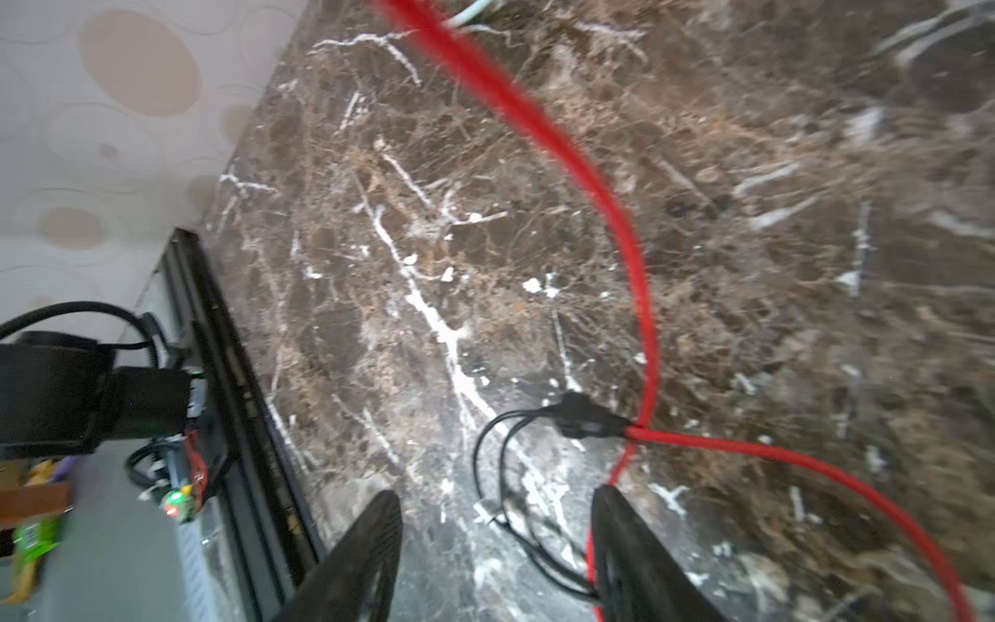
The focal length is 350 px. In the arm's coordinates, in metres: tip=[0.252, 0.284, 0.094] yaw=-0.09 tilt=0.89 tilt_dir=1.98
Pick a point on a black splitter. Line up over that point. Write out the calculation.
Black splitter: pixel (585, 417)
Going straight down, the gripper lands at: (583, 468)
Error right in the image ≈ 0.003 m
Error up in the image ≈ 0.021 m
Image right, in the arm's axes = (cos(yaw), sin(yaw)) = (cos(-0.09), sin(-0.09)) = (0.996, -0.090)
Image up, in the arm's axes = (-sin(yaw), cos(yaw)) = (0.090, 0.996)
Move = error right × image right + error up × image up = 0.003 × (0.996, -0.090) + 0.021 × (0.090, 0.996) = (0.005, 0.021) m
Target = tip + move = (0.252, 0.284) + (0.005, 0.021) = (0.257, 0.305) m
Length of the move = √(0.005² + 0.021²) = 0.022 m
Already lined up (within 0.02 m)? 0.022 ≥ 0.02, so no
